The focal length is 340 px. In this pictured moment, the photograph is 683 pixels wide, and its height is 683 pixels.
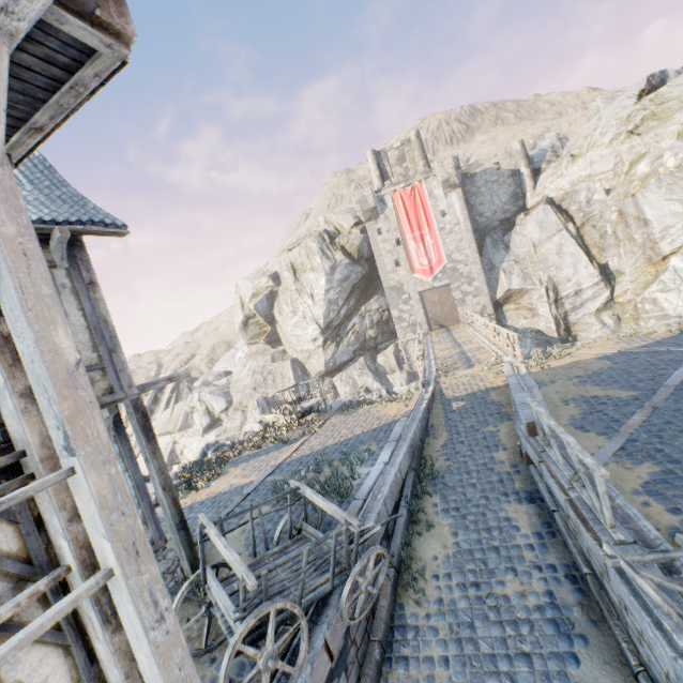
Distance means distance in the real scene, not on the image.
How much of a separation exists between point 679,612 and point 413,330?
30292 mm

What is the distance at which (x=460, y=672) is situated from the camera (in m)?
5.64

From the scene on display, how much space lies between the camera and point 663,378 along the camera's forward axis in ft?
31.3

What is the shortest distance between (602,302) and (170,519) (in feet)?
102

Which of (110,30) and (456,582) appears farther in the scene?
(456,582)

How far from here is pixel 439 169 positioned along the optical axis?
30.4 meters

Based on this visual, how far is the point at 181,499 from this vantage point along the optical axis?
11293mm

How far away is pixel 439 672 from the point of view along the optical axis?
18.8 feet

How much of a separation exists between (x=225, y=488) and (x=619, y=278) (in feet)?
98.6

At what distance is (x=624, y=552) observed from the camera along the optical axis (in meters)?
4.61

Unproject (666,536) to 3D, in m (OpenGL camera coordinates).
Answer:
(4.57, -2.74, -4.81)

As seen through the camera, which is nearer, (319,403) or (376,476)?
(376,476)

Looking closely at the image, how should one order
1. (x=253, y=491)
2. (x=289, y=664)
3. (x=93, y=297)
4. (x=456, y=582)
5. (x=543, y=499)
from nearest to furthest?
1. (x=289, y=664)
2. (x=93, y=297)
3. (x=456, y=582)
4. (x=543, y=499)
5. (x=253, y=491)

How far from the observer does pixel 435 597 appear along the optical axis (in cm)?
687

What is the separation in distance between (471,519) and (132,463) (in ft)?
25.0

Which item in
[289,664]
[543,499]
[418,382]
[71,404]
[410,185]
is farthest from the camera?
[410,185]

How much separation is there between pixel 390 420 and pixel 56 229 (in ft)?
35.2

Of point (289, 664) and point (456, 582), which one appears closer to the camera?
point (289, 664)

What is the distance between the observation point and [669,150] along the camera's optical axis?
2278 centimetres

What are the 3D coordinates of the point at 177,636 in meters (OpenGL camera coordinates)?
(-1.38, -2.47, -2.87)

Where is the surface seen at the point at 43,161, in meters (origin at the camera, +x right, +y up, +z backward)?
(-6.18, 3.75, -7.10)

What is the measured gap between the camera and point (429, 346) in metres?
24.9

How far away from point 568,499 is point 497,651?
2802 millimetres
